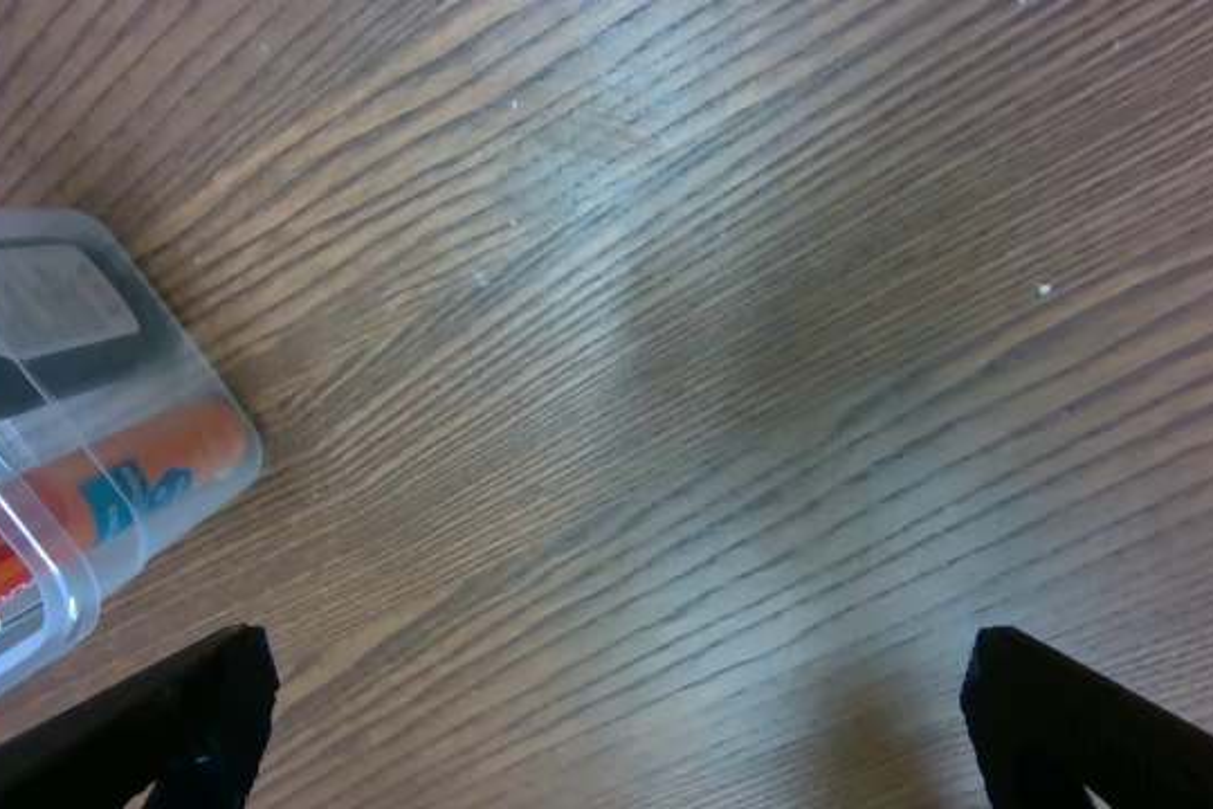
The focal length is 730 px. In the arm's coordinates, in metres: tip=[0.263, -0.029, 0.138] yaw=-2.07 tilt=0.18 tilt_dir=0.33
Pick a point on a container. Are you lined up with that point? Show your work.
Container: pixel (79, 446)
Where the gripper would land: (671, 371)
Offset right in the image ≈ -0.152 m
Offset up in the image ≈ -0.009 m
Image right, in the arm's axes = (cos(yaw), sin(yaw)) = (cos(-2.07), sin(-2.07)) = (-0.479, -0.878)
Image up, in the arm's axes = (-sin(yaw), cos(yaw)) = (0.878, -0.479)
Move = offset right × image right + offset up × image up = -0.152 × (-0.479, -0.878) + (-0.009) × (0.878, -0.479) = (0.065, 0.138) m
Target = tip + move = (0.263, -0.029) + (0.065, 0.138) = (0.328, 0.109) m
Distance to move = √(0.065² + 0.138²) = 0.153 m
Lined up (within 0.02 m)? 0.153 ≥ 0.02, so no
